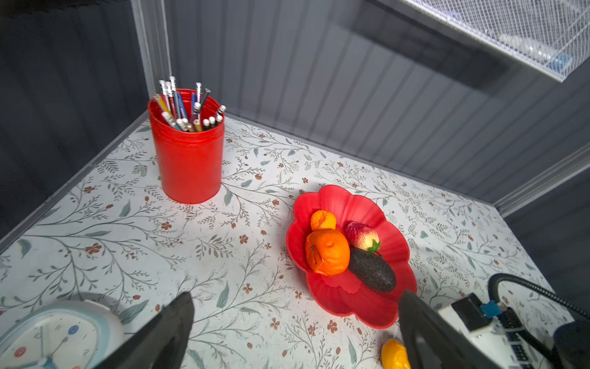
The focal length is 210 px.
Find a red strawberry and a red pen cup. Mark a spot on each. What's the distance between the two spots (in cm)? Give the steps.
Red strawberry: at (361, 235), depth ~ 40.5 cm
Red pen cup: at (189, 152), depth ~ 29.8 cm
Offset in the image plane ~ 31.3 cm
Depth offset = 40.5 - 29.8 = 10.7 cm
Straight-line distance = sqrt(offset in the image plane**2 + depth offset**2) = sqrt(31.3**2 + 10.7**2) = 33.1 cm
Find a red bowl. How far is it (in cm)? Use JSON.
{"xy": [341, 294], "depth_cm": 35.6}
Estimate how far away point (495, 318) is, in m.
0.260
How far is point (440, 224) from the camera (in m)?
0.575
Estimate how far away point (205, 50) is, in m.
0.519
